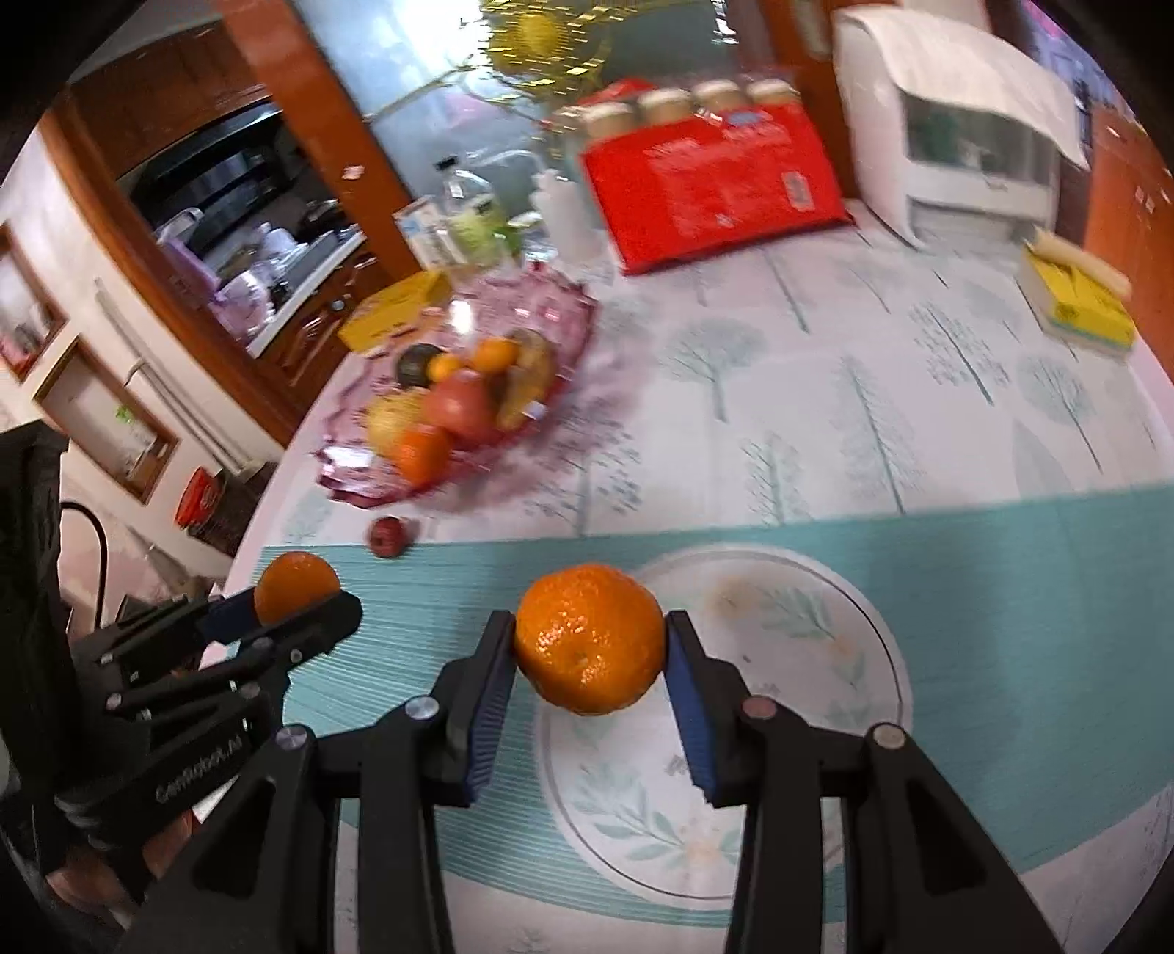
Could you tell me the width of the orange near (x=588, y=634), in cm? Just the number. 3.7
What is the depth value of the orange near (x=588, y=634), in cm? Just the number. 10.2
